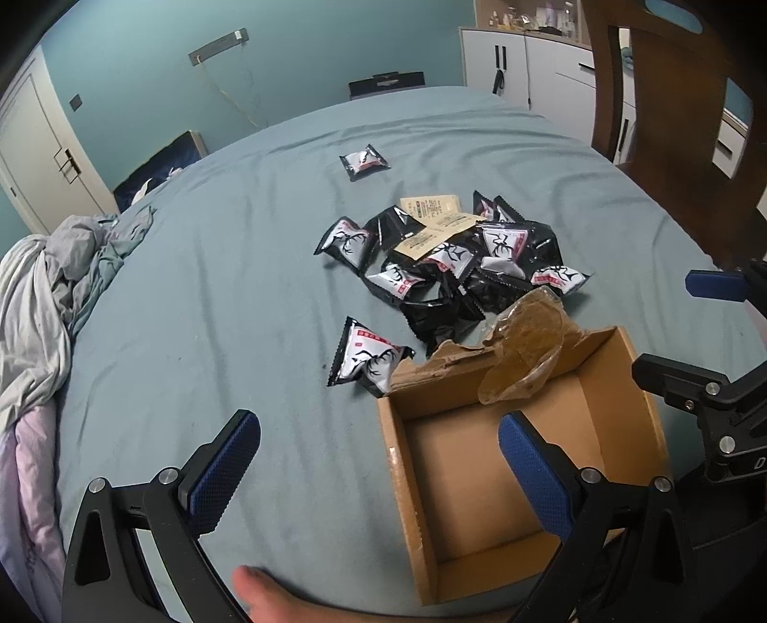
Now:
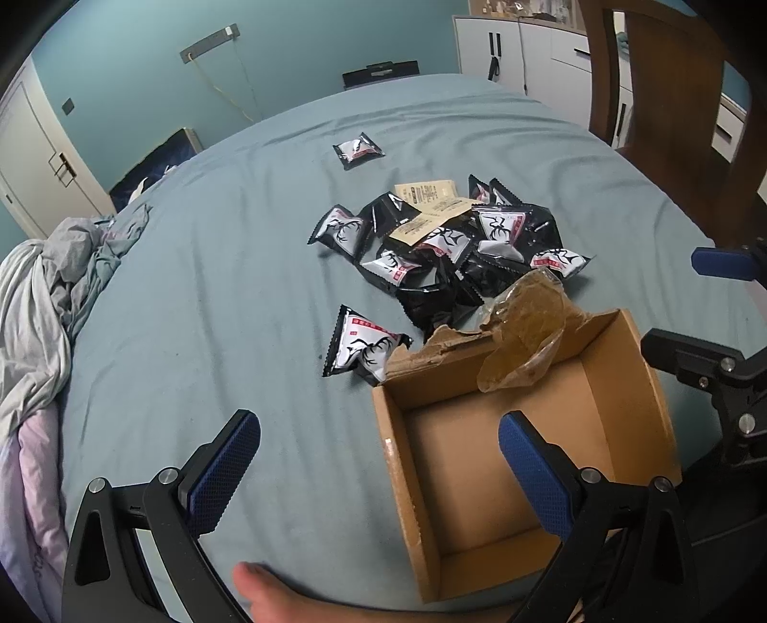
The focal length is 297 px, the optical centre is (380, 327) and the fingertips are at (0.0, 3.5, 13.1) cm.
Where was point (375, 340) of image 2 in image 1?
[379, 351]
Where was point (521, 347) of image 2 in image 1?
[520, 362]
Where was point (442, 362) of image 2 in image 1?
[446, 375]
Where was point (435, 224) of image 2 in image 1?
[439, 239]
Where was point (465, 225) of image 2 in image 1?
[468, 241]
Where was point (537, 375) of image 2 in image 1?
[534, 389]
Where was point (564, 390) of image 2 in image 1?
[561, 403]
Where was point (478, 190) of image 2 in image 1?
[482, 207]
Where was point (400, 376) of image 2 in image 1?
[405, 388]
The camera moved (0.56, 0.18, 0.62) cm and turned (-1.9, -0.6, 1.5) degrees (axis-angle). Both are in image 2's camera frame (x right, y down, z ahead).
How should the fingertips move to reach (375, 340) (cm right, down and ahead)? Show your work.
In image 1: (379, 351)
Lens distortion: small
Without the rotation = (379, 351) rotated by (1.9, 0.6, -1.5) degrees = (383, 341)
Disparity in x = 383 - 375 = 8 px, too small to triangulate
Depth ≈ 22.3 cm
Right of the camera = (x - centre x) * depth / focal length = (375 - 380) * 22.3 / 297 = -0.4 cm
Down from the camera = (y - centre y) * depth / focal length = (340 - 327) * 22.3 / 297 = 1.0 cm
Offset = (right, down, depth) - fingertips = (-0.4, 1.0, 22.3) - (0.0, 3.5, 13.1) = (-0.4, -2.5, 9.2) cm
Between the fingers? no
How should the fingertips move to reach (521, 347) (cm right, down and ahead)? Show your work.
In image 1: (520, 362)
Lens distortion: small
Without the rotation = (520, 362) rotated by (1.9, 0.6, -1.5) degrees = (524, 348)
Disparity in x = 524 - 521 = 3 px, too small to triangulate
Depth ≈ 15.8 cm
Right of the camera ≈ 8.1 cm
Down from the camera ≈ 1.1 cm
Offset = (right, down, depth) - fingertips = (8.1, 1.1, 15.8) - (0.0, 3.5, 13.1) = (8.1, -2.4, 2.7) cm
Between the fingers? no
